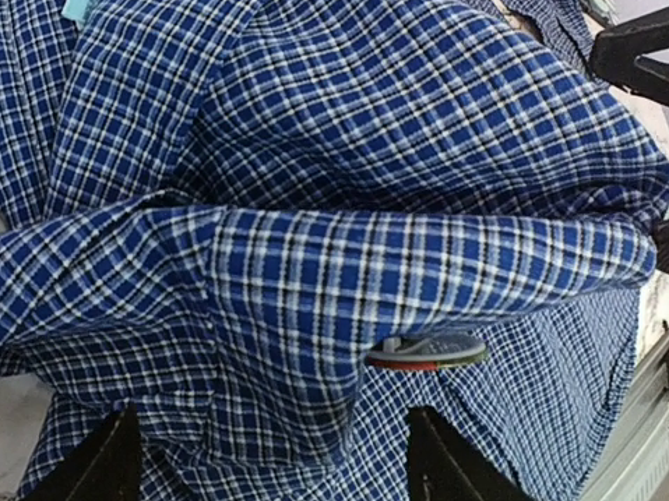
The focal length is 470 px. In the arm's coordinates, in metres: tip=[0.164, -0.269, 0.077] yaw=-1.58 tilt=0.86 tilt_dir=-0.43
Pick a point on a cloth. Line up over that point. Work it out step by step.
Cloth: pixel (292, 155)
Going straight down, the gripper lands at: (249, 424)
Error right in the image ≈ 0.009 m
Error up in the image ≈ 0.069 m
Image right, in the arm's axes = (cos(yaw), sin(yaw)) = (cos(-1.58), sin(-1.58)) = (-0.009, -1.000)
Image up, in the arm's axes = (-sin(yaw), cos(yaw)) = (1.000, -0.009)
Move = error right × image right + error up × image up = 0.009 × (-0.009, -1.000) + 0.069 × (1.000, -0.009) = (0.069, -0.010) m
New position = tip + move = (0.164, -0.269) + (0.069, -0.010) = (0.233, -0.279) m
Length of the move = √(0.069² + (-0.010)²) = 0.070 m
Lined up before moving (within 0.02 m)? 0.070 ≥ 0.02, so no
